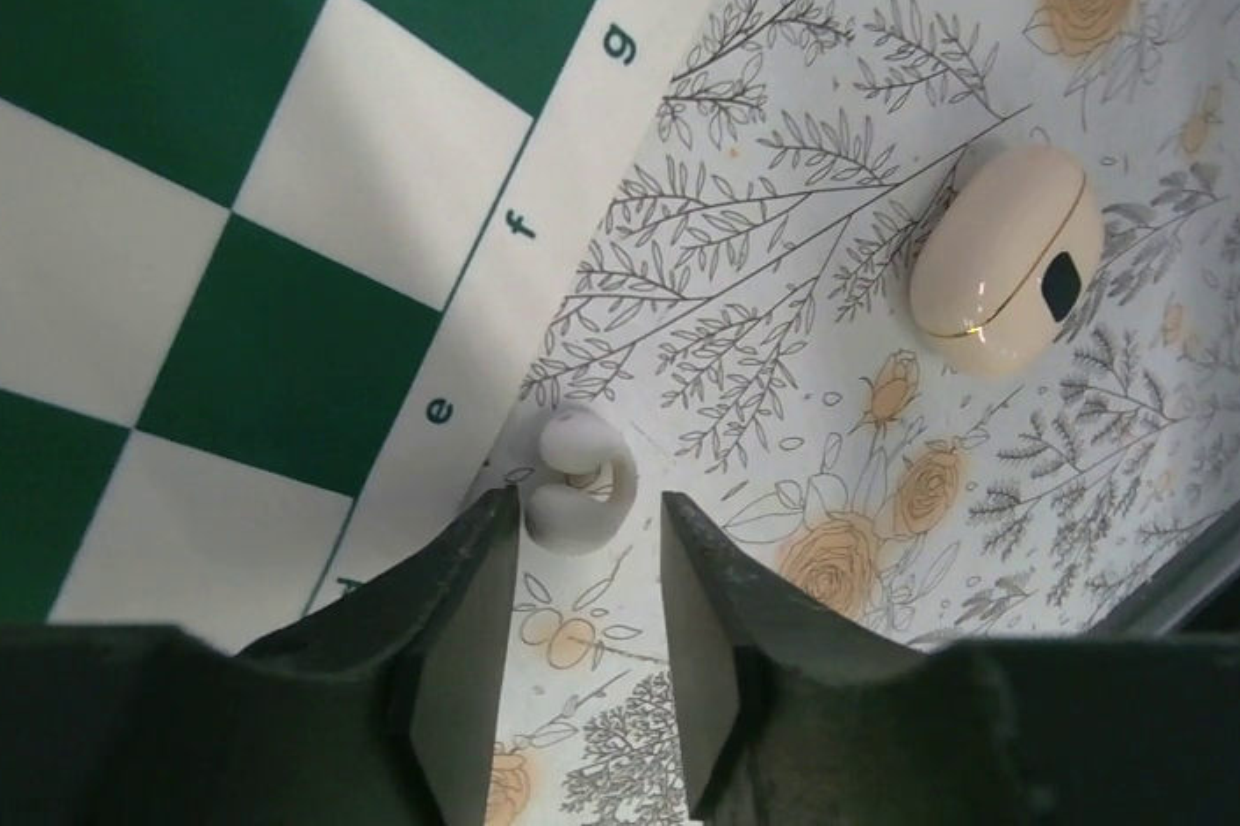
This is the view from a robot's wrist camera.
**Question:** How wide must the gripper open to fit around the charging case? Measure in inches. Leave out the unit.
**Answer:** 2.1

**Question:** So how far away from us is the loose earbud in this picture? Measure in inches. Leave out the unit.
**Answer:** 6.1

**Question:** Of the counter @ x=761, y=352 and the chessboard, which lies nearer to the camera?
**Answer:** chessboard

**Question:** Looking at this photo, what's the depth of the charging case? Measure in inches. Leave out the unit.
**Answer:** 6.7

